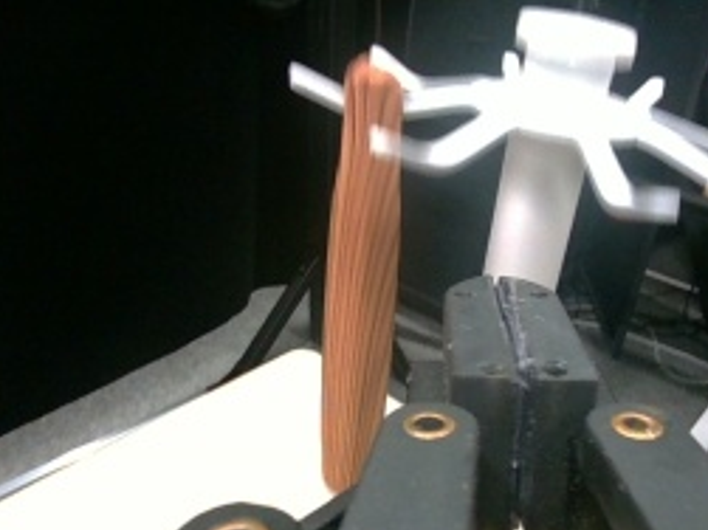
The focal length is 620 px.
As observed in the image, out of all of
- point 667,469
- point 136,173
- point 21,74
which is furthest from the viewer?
point 136,173

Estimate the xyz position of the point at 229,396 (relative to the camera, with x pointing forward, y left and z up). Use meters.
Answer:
(0.687, 0.132, -0.143)

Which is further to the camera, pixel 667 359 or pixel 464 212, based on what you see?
pixel 667 359

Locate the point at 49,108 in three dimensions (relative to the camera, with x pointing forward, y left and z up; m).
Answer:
(1.248, 0.561, 0.291)

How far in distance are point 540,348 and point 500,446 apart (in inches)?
0.56

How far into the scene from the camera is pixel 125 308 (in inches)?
60.47

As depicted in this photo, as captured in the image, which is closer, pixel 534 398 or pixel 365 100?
pixel 534 398

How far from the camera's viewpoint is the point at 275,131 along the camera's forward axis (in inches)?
66.06

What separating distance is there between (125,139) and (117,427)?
2.127 feet

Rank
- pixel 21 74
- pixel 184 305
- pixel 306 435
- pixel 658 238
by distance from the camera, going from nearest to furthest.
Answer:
pixel 306 435 → pixel 21 74 → pixel 184 305 → pixel 658 238

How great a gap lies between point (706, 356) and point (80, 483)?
1.848 meters

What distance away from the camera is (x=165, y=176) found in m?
1.484

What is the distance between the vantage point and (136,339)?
5.217 feet

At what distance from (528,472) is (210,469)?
562 millimetres

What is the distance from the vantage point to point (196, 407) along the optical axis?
0.668 metres

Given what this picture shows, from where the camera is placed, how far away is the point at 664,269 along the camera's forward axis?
2.130 meters

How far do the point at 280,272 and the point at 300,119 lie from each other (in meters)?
0.461

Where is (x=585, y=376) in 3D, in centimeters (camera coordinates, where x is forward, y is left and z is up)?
(7.2, -2.8, -1.4)

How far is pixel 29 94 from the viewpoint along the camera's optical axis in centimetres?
121.6

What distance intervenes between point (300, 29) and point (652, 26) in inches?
35.80

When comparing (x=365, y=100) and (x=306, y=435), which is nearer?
(x=365, y=100)

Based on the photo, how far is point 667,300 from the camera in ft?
6.938

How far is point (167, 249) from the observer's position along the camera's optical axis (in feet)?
5.140
